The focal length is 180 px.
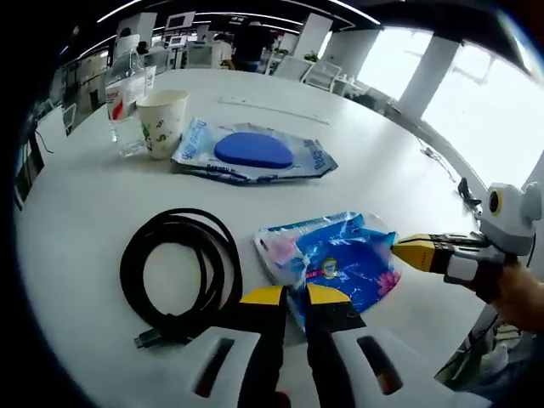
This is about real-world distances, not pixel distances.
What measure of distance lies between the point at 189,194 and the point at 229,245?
82 mm

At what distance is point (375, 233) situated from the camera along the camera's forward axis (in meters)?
0.170

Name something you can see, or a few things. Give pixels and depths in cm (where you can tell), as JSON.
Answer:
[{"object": "crinkly blue plastic packet", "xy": [336, 259], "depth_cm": 14.9}, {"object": "round white table", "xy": [85, 221]}, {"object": "coiled black cable", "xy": [174, 268]}]

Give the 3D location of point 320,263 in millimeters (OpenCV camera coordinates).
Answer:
(27, 45, 143)

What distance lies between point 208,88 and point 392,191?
1.853 ft

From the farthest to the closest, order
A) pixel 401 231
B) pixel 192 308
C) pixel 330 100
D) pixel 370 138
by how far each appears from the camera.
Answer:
pixel 330 100
pixel 370 138
pixel 401 231
pixel 192 308

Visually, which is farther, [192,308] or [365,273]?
[365,273]

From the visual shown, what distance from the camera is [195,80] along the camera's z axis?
1.556 ft

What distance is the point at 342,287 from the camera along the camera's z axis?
14.2 cm

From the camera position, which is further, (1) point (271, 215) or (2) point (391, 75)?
(2) point (391, 75)

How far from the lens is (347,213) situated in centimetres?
20.3

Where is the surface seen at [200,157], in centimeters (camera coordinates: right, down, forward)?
(-11.0, -6.4, 19.9)

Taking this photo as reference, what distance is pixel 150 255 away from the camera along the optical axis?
0.120m

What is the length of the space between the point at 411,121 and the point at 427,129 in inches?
9.69

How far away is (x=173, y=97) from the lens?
6.72 inches

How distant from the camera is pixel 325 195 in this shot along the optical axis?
23.6 centimetres

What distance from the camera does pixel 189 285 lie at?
119 mm

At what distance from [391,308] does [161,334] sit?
0.217 meters
